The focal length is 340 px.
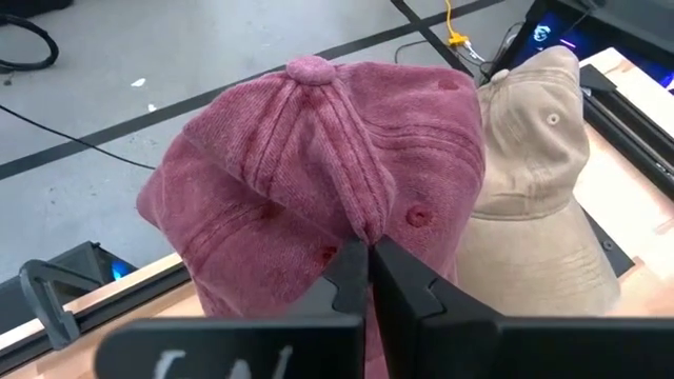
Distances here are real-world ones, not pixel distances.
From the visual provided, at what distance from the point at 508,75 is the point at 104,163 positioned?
1571 mm

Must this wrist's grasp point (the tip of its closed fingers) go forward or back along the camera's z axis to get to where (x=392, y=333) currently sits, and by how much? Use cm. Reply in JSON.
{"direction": "back", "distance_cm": 3.3}

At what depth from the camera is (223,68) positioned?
168.3 cm

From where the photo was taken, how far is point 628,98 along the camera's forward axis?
57.3cm

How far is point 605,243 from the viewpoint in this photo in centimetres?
29.7

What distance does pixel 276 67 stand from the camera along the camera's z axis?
5.611 ft

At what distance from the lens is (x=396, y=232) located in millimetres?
119

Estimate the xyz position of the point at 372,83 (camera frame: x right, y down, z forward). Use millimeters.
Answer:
(12, -42, 130)

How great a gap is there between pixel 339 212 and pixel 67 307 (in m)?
0.390

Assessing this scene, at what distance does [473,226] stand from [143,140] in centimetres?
156.2

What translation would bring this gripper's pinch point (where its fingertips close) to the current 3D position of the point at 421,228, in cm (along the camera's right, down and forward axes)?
(1.9, -0.6, 1.1)

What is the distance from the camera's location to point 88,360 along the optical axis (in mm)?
347

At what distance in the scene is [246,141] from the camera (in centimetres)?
11.1

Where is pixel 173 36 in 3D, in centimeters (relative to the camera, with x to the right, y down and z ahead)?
(-86.1, -81.3, 174.9)

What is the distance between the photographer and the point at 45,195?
51.83 inches

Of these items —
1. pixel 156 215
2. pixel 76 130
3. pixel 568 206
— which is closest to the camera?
pixel 156 215

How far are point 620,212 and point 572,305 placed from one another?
1.132 ft

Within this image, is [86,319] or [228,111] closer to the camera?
[228,111]

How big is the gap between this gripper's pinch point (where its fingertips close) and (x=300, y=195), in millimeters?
30

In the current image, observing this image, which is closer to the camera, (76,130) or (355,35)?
(76,130)

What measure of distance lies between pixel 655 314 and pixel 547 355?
0.544m

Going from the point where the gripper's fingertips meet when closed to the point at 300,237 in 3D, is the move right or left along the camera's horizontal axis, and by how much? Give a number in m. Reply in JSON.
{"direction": "left", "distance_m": 0.024}

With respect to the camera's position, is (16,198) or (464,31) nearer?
(16,198)

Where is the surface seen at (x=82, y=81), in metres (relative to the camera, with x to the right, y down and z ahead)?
(-1.199, -0.522, 1.573)

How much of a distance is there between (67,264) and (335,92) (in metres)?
0.856

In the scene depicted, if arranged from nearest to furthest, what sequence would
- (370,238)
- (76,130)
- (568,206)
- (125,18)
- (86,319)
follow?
(370,238) → (568,206) → (86,319) → (76,130) → (125,18)

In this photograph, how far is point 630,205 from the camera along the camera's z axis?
0.483 meters
